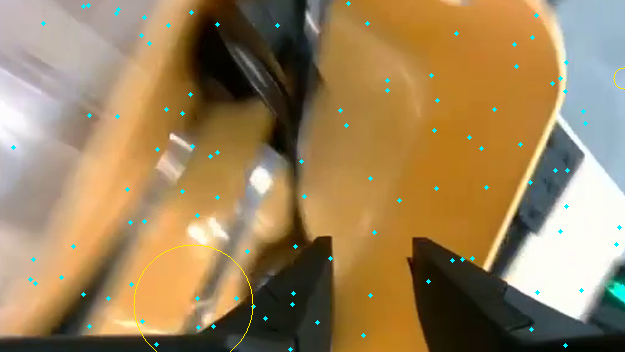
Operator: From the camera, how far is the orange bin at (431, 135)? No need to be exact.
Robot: Depth: 18 centimetres.
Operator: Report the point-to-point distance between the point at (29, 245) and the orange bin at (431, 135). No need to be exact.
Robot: Best guess: 18 centimetres.
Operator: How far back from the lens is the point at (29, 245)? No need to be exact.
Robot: 17 centimetres from the camera.
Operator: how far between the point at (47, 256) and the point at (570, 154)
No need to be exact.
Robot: That's roughly 28 centimetres.
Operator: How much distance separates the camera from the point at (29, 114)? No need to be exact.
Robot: 16 centimetres from the camera.
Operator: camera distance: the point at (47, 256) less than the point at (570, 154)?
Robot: Yes
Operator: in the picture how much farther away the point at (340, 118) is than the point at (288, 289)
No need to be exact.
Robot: Roughly 11 centimetres.
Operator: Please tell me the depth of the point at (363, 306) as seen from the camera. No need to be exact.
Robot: It's 16 centimetres away.
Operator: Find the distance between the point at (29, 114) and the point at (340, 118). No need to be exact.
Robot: Roughly 13 centimetres in a straight line.
